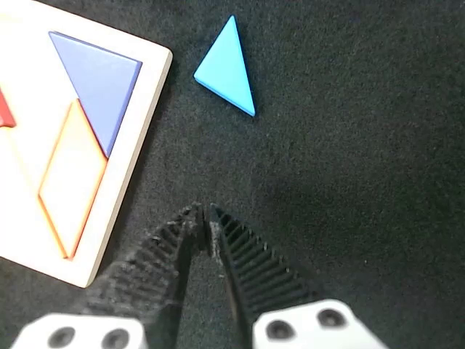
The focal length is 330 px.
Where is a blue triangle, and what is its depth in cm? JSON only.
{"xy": [226, 68], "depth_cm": 15.5}
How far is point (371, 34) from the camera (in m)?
0.161
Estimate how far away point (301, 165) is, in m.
0.162
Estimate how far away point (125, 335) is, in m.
0.074
